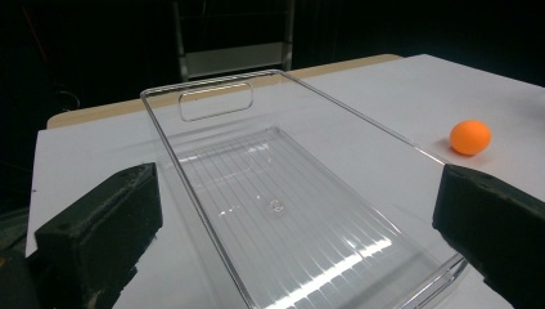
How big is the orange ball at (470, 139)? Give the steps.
Physical size ≈ 4.0 cm
Opposite edges: (470, 120), (470, 155)
Size in pixels = 155 - 120 = 35 px
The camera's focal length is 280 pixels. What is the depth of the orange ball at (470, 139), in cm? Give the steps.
Distance from the camera = focal length × physical size / size in pixels = 280 × 4.0 / 35 = 32.0 cm
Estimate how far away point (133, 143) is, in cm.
33.3
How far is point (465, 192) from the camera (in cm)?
6.7
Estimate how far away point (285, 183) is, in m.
0.282
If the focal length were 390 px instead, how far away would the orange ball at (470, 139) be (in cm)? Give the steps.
Distance from the camera = focal length × physical size / size in pixels = 390 × 4.0 / 35 = 44.6 cm
